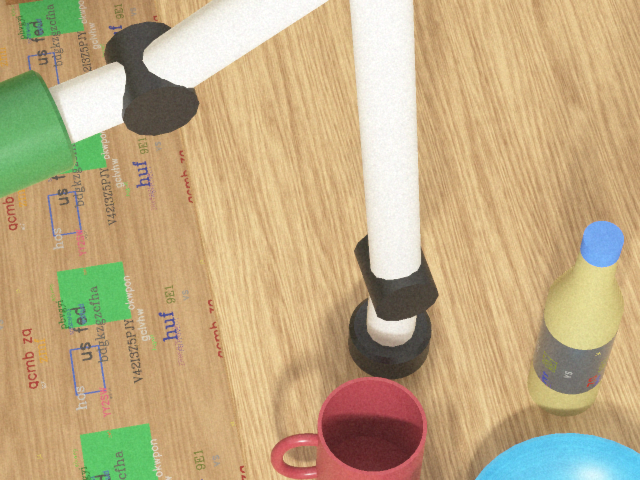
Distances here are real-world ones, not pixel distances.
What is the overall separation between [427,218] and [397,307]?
0.659 feet

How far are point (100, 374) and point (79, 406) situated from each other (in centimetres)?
5.6

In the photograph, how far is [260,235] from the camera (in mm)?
1609

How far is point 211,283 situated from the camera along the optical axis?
158.2 cm

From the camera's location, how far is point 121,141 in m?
2.731

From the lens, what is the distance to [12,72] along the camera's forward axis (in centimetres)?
279.7

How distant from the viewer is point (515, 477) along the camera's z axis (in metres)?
1.463

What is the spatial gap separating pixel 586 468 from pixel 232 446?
1.051 meters

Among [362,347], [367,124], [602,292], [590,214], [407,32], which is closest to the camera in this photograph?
[407,32]

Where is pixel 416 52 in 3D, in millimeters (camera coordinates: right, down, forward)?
(91, -178, 1722)

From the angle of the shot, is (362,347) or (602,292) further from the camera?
(362,347)

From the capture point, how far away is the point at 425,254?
5.253ft

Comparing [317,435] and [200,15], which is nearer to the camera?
[200,15]

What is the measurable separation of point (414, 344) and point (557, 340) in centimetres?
13.9

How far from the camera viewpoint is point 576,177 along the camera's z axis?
64.89 inches

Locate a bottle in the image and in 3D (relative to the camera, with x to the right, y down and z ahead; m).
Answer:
(579, 326), at (0.200, 0.067, 1.397)

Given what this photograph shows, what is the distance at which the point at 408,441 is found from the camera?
1.469 m

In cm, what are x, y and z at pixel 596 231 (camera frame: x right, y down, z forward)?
(20.4, -0.6, 134.2)
